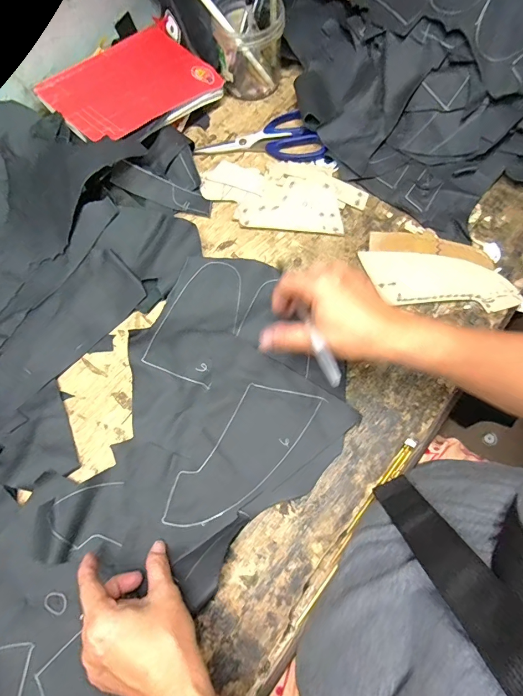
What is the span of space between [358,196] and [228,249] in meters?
0.177

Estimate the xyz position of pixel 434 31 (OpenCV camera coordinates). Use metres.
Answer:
(0.205, -0.376, 0.449)

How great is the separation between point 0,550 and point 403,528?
0.359m

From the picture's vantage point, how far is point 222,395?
39.6 centimetres

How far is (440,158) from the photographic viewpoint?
472 millimetres

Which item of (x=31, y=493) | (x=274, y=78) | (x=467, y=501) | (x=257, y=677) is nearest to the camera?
(x=467, y=501)

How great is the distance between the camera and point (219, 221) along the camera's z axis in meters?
0.475

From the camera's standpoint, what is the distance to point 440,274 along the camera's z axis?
1.415ft

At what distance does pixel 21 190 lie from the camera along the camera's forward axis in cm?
45.4

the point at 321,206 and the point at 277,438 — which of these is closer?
the point at 277,438

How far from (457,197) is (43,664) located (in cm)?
62.9

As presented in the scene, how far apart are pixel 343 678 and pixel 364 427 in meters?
0.197

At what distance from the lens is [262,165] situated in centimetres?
49.6

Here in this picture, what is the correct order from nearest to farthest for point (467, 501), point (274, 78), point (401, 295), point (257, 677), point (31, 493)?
point (467, 501) < point (257, 677) < point (31, 493) < point (401, 295) < point (274, 78)

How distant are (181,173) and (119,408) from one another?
0.300 m

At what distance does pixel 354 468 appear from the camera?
372 millimetres

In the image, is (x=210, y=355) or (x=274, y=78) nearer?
(x=210, y=355)

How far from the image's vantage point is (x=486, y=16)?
1.383 feet

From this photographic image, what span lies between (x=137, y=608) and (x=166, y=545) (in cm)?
6.5

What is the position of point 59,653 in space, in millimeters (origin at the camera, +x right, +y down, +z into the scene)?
(-172, 261, 322)

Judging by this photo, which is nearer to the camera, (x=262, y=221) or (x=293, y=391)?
(x=293, y=391)

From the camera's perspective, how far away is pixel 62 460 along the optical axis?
382mm

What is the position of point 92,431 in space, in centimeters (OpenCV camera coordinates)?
(-17.7, 8.8, 39.7)
